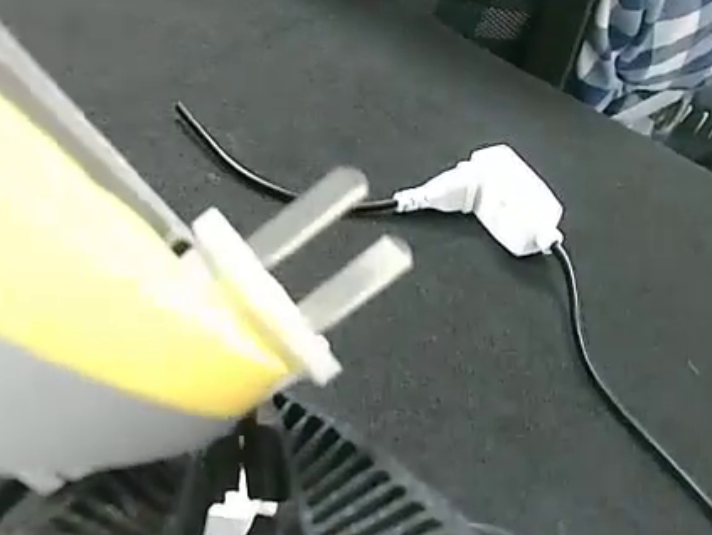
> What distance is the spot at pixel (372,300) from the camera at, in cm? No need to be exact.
Approx. 32 cm
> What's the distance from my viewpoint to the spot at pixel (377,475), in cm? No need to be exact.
Approx. 10 cm
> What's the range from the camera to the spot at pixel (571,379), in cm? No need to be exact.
Approx. 32 cm
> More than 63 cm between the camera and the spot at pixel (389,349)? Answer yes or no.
No
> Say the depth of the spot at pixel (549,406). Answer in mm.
Approx. 303 mm
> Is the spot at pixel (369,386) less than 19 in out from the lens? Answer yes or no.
Yes
